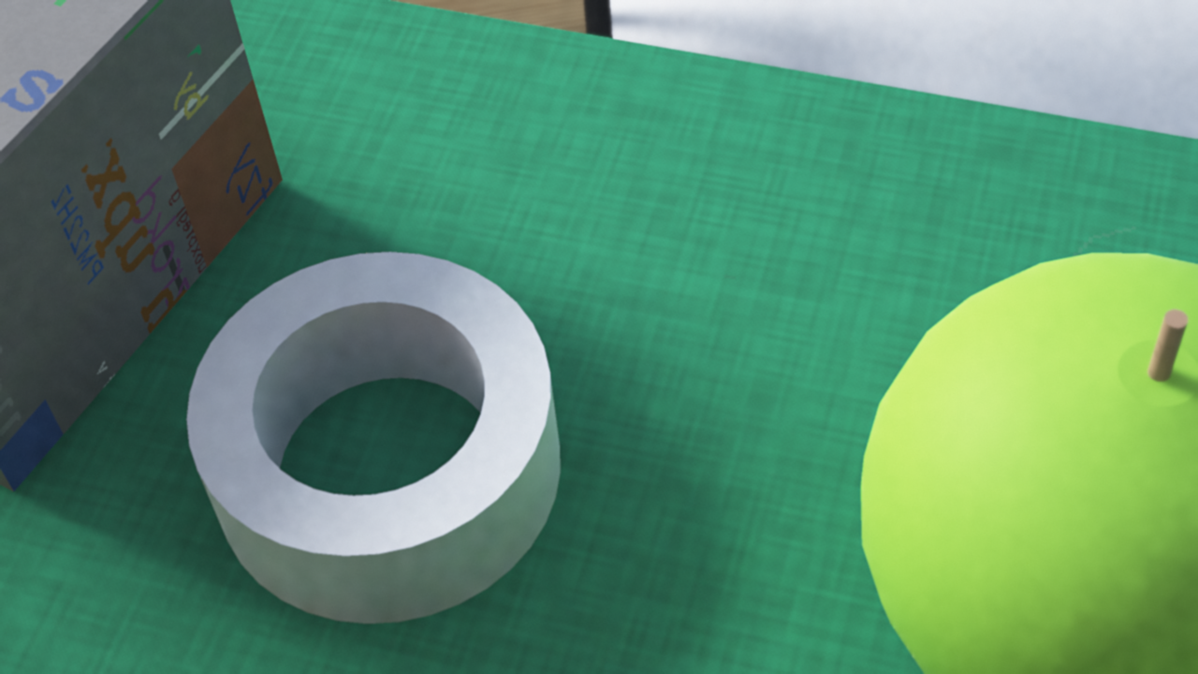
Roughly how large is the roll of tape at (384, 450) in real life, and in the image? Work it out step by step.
Physical span: about 5.3 cm
Edge pixels: (322, 263), (438, 611)
Span in pixels = sqrt((438 - 322)^2 + (611 - 263)^2) = 367 px
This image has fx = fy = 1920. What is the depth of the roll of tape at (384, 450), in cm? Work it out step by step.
Depth = focal length * physical span / span in pixels = 1920 * 5.3 / 367 = 27.7 cm
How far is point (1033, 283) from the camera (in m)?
0.23
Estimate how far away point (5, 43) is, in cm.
25.9
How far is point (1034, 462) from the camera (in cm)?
21.1
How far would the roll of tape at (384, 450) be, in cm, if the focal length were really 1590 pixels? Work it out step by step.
Depth = focal length * physical span / span in pixels = 1590 * 5.3 / 367 = 23.0 cm
